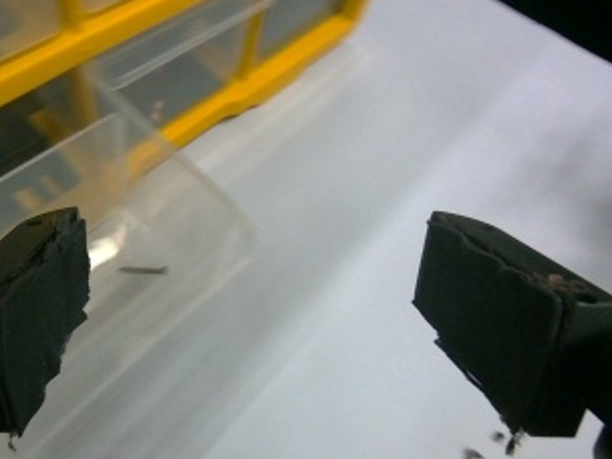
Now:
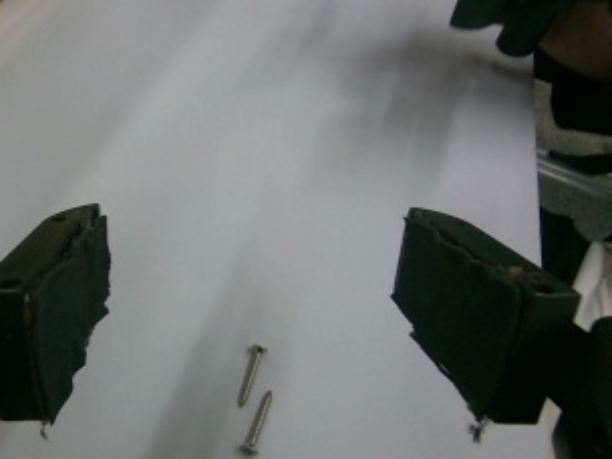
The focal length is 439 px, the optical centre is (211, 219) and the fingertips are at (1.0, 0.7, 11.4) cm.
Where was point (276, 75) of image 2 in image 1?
[522, 205]
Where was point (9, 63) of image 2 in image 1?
[304, 133]
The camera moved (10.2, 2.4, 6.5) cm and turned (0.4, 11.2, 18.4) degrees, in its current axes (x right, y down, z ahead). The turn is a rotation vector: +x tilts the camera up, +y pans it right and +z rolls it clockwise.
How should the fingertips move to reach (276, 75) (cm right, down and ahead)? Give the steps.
Match in image 1: (522, 205)
Lens distortion: small
Without the rotation = (522, 205) rotated by (-0.4, -11.2, -18.4) degrees = (392, 135)
Shift in x = 392 - 276 = 116 px
Pixels from centre = 392 - 211 = 181 px
Depth = (focal length * move right - pixels from centre * move ahead) / shift = (439 * 10.2 - 181 * 6.5) / 116 = (4477.8 - 1176.5) / 116 = 3301.3 / 116 = 28.5 cm
Right of the camera = (x - centre x) * depth / focal length = (276 - 211) * 28.5 / 439 = 4.2 cm
Down from the camera = (y - centre y) * depth / focal length = (75 - 219) * 28.5 / 439 = -9.3 cm
Offset = (right, down, depth) - fingertips = (4.2, -9.3, 28.5) - (1.0, 0.7, 11.4) = (3.2, -10.0, 17.1) cm
Between the fingers? no
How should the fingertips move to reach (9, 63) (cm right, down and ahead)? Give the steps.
Match in image 1: (304, 133)
Lens distortion: small
Without the rotation = (304, 133) rotated by (-0.4, -11.2, -18.4) degrees = (188, 126)
Shift in x = 188 - 9 = 179 px
Pixels from centre = 188 - 211 = -23 px
Depth = (focal length * move right - pixels from centre * move ahead) / shift = (439 * 10.2 - (-23) * 6.5) / 179 = (4477.8 - (-149.5)) / 179 = 4627.3 / 179 = 25.9 cm
Right of the camera ~ -12.1 cm
Down from the camera ~ -9.3 cm
Offset = (right, down, depth) - fingertips = (-12.1, -9.3, 25.9) - (1.0, 0.7, 11.4) = (-13.1, -10.0, 14.5) cm
Between the fingers? no
